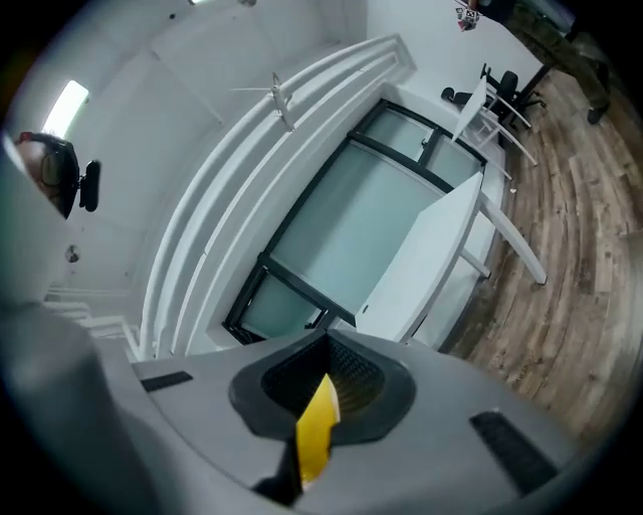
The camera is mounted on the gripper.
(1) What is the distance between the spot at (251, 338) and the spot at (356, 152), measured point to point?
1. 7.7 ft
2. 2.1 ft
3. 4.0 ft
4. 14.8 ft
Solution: 1
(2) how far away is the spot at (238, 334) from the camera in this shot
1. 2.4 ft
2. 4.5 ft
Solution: 2
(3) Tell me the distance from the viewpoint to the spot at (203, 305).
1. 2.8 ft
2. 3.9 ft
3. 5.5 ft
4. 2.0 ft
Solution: 2
